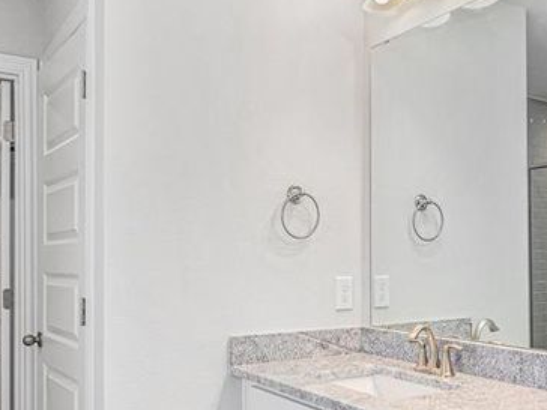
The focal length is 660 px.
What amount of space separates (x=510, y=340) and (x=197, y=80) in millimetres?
1252

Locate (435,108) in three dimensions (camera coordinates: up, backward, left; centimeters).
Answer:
(32, -223, -55)

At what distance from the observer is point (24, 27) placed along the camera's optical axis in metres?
2.82

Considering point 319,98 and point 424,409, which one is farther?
point 319,98

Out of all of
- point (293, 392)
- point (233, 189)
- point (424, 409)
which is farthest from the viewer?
point (233, 189)

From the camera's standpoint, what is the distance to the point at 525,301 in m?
1.87

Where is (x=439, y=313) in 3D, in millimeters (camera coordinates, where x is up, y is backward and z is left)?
(-363, -2139, -555)

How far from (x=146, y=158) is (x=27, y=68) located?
3.53 feet

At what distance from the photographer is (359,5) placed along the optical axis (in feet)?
8.26

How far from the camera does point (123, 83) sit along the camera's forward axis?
2.01m

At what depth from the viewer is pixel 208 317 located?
6.86 ft

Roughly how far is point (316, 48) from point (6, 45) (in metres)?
1.30

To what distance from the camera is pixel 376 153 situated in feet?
7.97

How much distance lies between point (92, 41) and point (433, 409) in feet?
4.80

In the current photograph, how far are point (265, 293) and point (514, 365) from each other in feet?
2.71

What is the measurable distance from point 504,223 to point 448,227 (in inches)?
8.9

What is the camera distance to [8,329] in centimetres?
275

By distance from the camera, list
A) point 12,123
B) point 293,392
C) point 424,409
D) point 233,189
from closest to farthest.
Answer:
point 424,409
point 293,392
point 233,189
point 12,123

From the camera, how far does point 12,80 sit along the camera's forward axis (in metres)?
2.80

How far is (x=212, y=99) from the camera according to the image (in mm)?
2154

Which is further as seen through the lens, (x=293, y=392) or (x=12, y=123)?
(x=12, y=123)

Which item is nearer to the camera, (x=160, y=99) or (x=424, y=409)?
(x=424, y=409)

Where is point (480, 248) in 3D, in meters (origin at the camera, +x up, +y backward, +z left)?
(-0.14, -2.05, -0.66)
